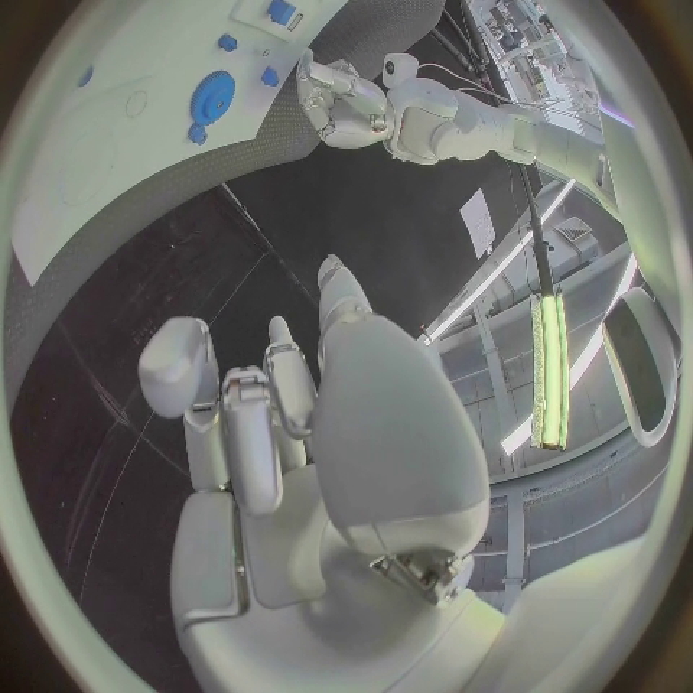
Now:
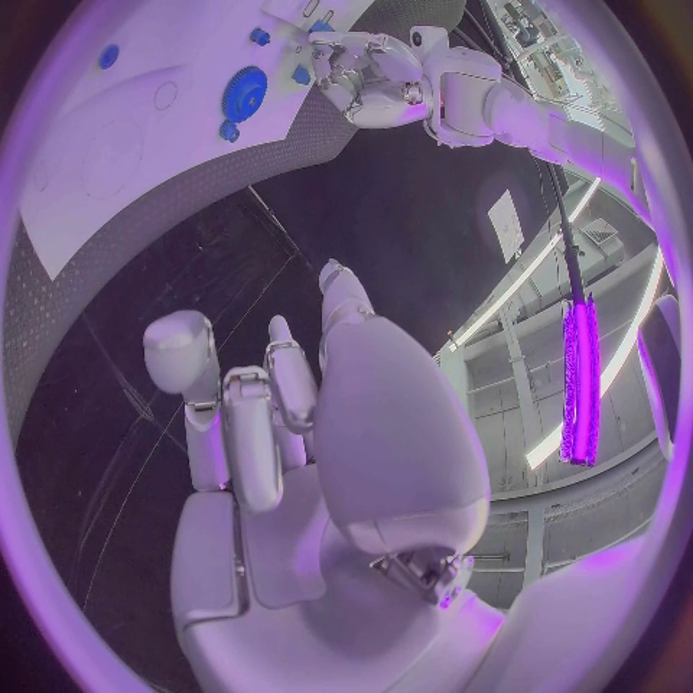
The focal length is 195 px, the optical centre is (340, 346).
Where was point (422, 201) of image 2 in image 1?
[394, 198]
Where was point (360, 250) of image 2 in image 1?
[332, 247]
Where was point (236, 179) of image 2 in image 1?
[205, 179]
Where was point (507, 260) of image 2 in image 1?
[479, 256]
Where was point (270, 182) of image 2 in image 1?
[241, 180]
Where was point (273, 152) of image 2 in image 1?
[243, 151]
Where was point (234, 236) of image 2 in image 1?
[207, 233]
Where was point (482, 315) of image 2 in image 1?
[456, 309]
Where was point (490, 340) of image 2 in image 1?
[464, 333]
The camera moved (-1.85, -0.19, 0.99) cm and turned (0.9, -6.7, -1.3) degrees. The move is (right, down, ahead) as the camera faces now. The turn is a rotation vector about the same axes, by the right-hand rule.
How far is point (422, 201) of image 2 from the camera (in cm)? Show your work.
In image 1: (394, 198)
Lens distortion: too large to triangulate
Estimated depth ≈ 81.6 cm
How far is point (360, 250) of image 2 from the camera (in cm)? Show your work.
In image 1: (332, 247)
Lens distortion: too large to triangulate
Estimated depth ≈ 94.2 cm
